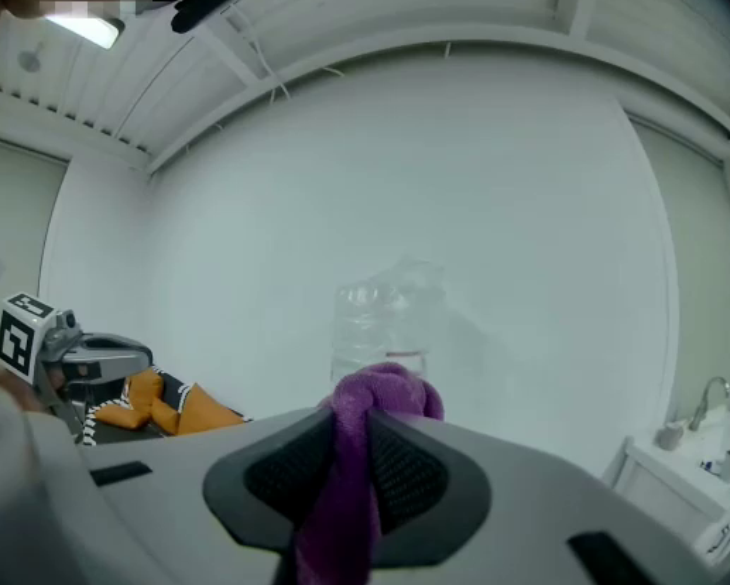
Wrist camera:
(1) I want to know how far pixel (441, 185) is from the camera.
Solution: Pixel (441, 185) sits about 32.3 inches away.
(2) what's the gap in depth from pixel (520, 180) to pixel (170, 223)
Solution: That's about 31.6 inches.
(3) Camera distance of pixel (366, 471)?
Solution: The camera is 3.7 inches from pixel (366, 471).
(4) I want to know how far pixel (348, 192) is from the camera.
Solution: It's 37.6 inches away.
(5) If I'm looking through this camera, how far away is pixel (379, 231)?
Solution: Close to 34.6 inches.
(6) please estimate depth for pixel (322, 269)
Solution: Around 37.0 inches.
